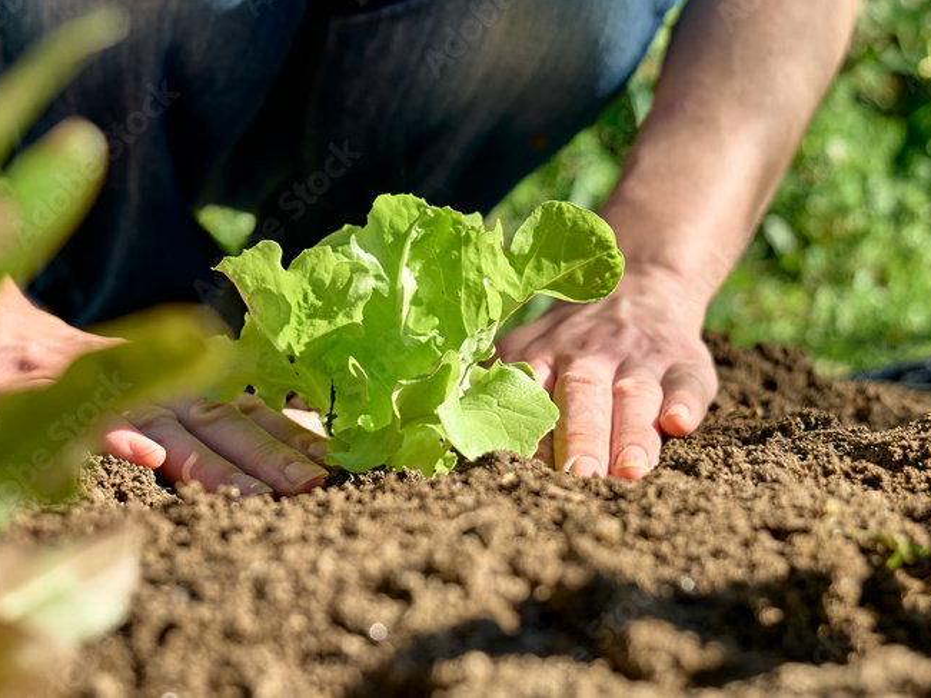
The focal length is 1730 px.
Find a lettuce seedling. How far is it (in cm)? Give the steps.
Location: (414, 329)
Edges: (233, 372), (617, 281)
Size in the image = sqrt((617 - 233)**2 + (372 - 281)**2) = 395 px
Actual size ~ 18.0 cm
Depth = focal length * actual size / size in the image = 1730 * 18.0 / 395 = 78.8 cm
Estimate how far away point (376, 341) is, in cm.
79.4
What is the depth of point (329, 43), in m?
1.194
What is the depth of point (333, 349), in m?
0.797
